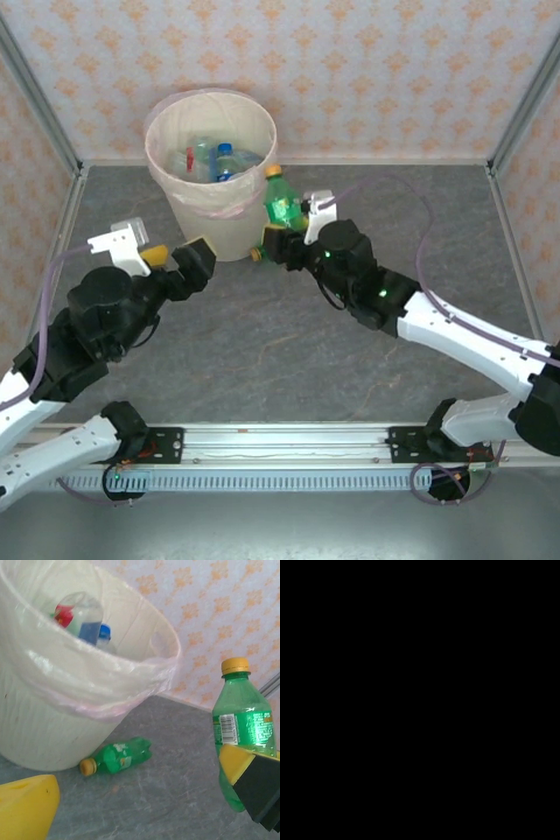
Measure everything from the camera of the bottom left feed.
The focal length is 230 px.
Question: Should the TCP slide left or right to align with the cream bin at (x=35, y=729)?
Answer: left

Question: Forward distance along the gripper's axis, fingertips to the cream bin at (x=35, y=729) (centimetres)?
Answer: 20.5

